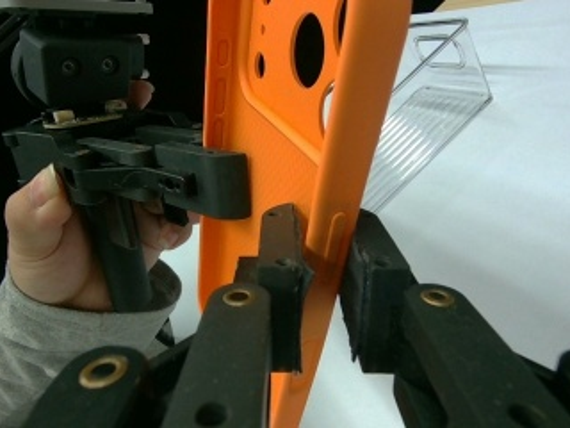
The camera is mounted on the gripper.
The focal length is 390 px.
As far as I can tell, the surface at 350,170 is 7.8 centimetres from the camera.
The depth of the surface at 428,120 is 35.8 centimetres.
Of the surface at 79,279 and the surface at 339,109, the one with the larger depth is the surface at 79,279.
The segment joining the surface at 519,107 and the surface at 350,170 has a length of 29.0 centimetres.
The surface at 426,123 appears at a camera distance of 35.6 centimetres.
In this image, the depth of the surface at 519,107 is roughly 30.0 centimetres.
